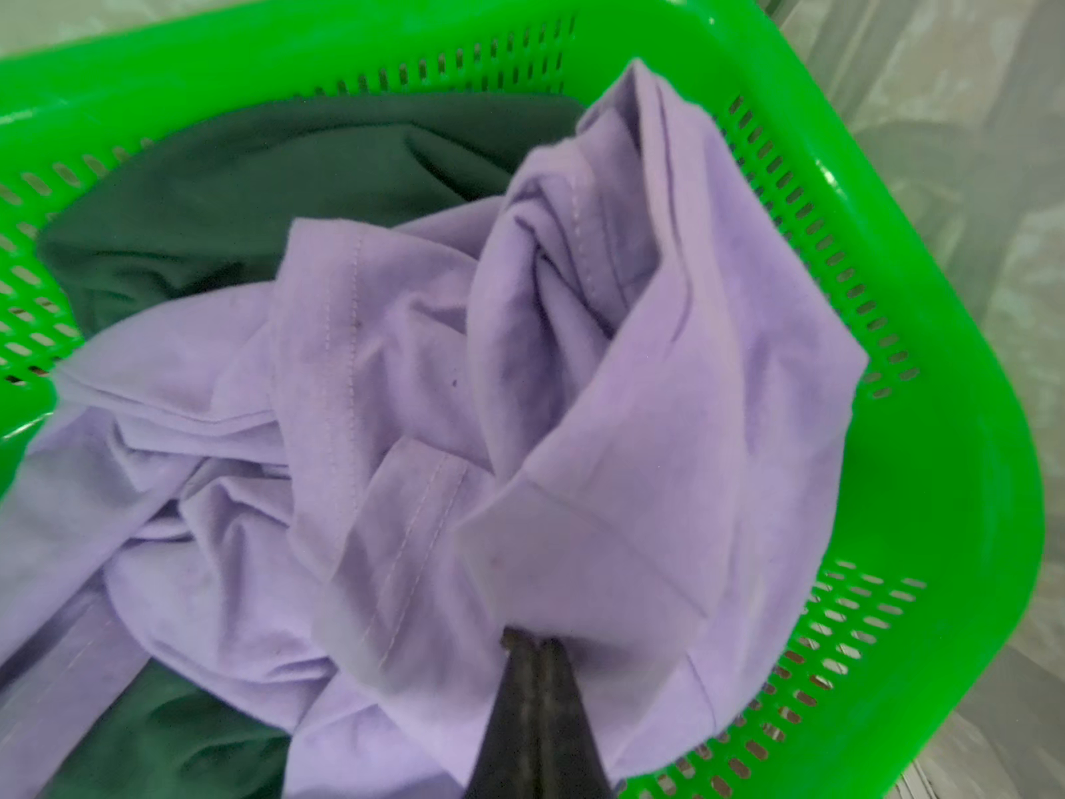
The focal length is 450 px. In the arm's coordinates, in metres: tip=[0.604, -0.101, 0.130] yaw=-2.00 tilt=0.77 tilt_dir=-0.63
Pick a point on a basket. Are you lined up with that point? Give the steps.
Basket: pixel (26, 126)
Going straight down, the gripper lands at: (514, 643)
Error right in the image ≈ -0.125 m
Error up in the image ≈ 0.118 m
Image right, in the arm's axes = (cos(yaw), sin(yaw)) = (cos(-2.00), sin(-2.00)) = (-0.416, -0.909)
Image up, in the arm's axes = (-sin(yaw), cos(yaw)) = (0.909, -0.416)
Move = error right × image right + error up × image up = -0.125 × (-0.416, -0.909) + 0.118 × (0.909, -0.416) = (0.159, 0.065) m
Goal = tip + move = (0.604, -0.101) + (0.159, 0.065) = (0.763, -0.036) m
Length of the move = √(0.159² + 0.065²) = 0.172 m
Lined up (within 0.02 m)? 0.172 ≥ 0.02, so no
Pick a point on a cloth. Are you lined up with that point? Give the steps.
Cloth: pixel (178, 228)
Going straight down, the gripper lands at: (514, 643)
Error right in the image ≈ -0.094 m
Error up in the image ≈ 0.103 m
Image right, in the arm's axes = (cos(yaw), sin(yaw)) = (cos(-2.00), sin(-2.00)) = (-0.416, -0.909)
Image up, in the arm's axes = (-sin(yaw), cos(yaw)) = (0.909, -0.416)
Move = error right × image right + error up × image up = -0.094 × (-0.416, -0.909) + 0.103 × (0.909, -0.416) = (0.133, 0.043) m
Goal = tip + move = (0.604, -0.101) + (0.133, 0.043) = (0.737, -0.058) m
Length of the move = √(0.133² + 0.043²) = 0.140 m
Lined up (within 0.02 m)? 0.140 ≥ 0.02, so no
